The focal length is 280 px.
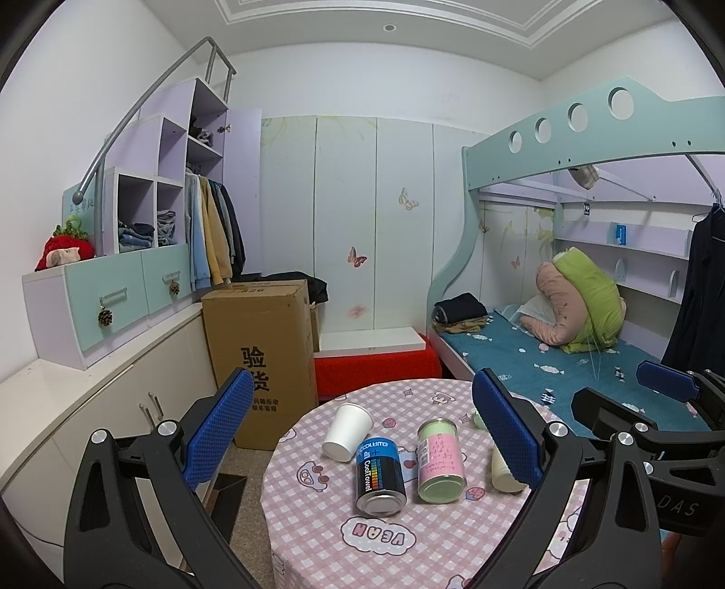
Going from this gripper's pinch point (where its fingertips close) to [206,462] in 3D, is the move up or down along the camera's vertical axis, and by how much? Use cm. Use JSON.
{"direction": "down", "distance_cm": 2.1}

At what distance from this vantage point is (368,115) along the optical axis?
63.82 inches

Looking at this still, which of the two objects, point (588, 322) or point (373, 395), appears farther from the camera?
point (588, 322)

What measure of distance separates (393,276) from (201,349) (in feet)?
4.149

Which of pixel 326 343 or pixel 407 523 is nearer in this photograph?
pixel 407 523

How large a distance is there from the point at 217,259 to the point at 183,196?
0.362 m

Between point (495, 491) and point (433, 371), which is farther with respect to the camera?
point (433, 371)

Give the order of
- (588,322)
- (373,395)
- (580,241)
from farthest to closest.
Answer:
(580,241)
(588,322)
(373,395)

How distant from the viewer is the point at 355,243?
1785 mm

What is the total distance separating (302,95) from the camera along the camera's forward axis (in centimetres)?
153.6

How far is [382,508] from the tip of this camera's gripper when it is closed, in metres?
0.287

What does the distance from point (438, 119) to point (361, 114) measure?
55.7cm

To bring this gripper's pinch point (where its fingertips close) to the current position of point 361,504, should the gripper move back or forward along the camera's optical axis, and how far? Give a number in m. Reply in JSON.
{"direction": "forward", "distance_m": 0.148}

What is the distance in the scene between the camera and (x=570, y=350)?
1236 millimetres

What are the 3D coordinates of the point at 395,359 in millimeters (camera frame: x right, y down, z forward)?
(185, 387, 1547)

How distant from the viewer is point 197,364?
3.240ft

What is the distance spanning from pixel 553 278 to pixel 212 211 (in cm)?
197.6

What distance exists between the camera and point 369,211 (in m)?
1.751

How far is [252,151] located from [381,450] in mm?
1768

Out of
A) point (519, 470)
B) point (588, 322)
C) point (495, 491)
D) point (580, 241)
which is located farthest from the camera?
point (580, 241)

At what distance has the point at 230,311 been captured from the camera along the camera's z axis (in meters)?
1.053

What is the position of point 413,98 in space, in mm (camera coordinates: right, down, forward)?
(363, -1380, 1623)

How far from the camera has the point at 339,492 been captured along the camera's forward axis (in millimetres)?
333

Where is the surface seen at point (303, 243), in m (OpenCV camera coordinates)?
(-0.385, -0.306, 1.745)

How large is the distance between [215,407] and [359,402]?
1.771 ft

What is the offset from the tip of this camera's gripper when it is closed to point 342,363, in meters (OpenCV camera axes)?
(-0.115, 0.365, 1.371)

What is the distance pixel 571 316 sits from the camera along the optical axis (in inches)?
48.75
